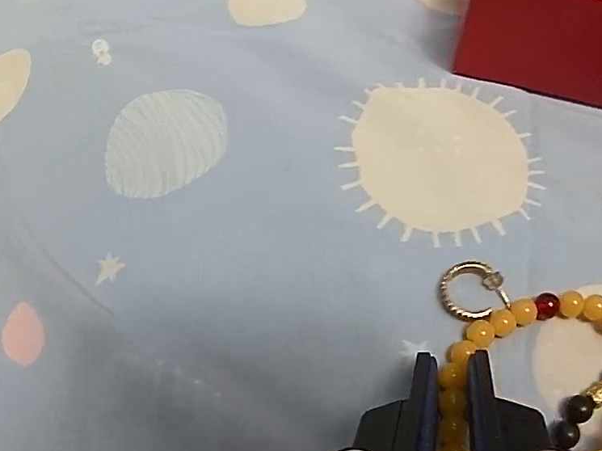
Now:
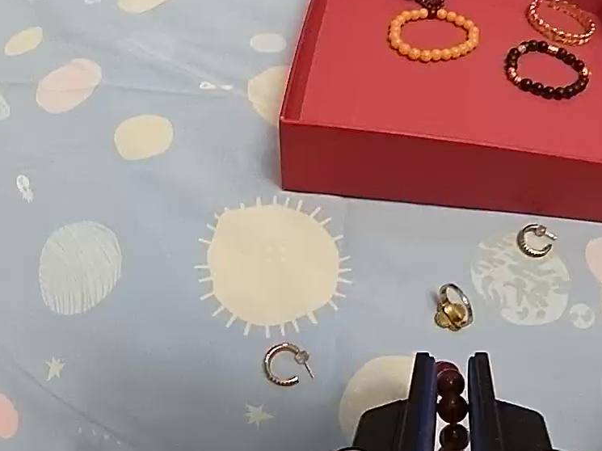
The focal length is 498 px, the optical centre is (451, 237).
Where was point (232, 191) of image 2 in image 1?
[385, 68]
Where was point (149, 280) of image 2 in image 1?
[265, 160]
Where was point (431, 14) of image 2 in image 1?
out of view
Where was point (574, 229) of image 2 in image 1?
out of view
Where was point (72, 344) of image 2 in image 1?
[140, 238]
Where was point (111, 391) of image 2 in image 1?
[193, 306]
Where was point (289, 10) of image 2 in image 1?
out of view
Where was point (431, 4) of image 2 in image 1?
out of view
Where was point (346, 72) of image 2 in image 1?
out of view
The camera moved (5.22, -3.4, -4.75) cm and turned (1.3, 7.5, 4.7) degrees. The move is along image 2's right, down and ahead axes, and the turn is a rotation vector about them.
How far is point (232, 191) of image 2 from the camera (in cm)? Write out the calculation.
In image 1: (385, 68)
Lens distortion: too large to triangulate
Estimated depth ~ 22.2 cm
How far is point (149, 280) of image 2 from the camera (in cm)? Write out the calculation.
In image 1: (265, 160)
Lens distortion: too large to triangulate
Estimated depth ~ 18.8 cm
